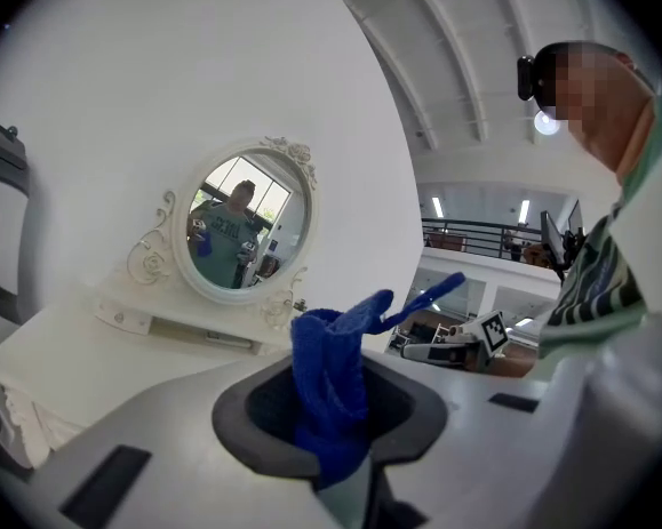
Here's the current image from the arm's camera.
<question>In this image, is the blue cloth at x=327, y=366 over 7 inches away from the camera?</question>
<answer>No.</answer>
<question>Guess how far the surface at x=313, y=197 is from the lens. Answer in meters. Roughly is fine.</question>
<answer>That's 0.75 meters.</answer>
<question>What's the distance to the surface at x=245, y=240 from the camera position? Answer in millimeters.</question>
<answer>It's about 629 millimeters away.</answer>
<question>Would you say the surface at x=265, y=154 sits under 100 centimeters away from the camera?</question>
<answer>Yes.</answer>
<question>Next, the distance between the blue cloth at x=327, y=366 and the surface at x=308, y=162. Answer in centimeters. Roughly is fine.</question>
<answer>77 centimeters or so.</answer>
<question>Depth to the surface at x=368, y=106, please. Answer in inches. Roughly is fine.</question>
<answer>35 inches.</answer>
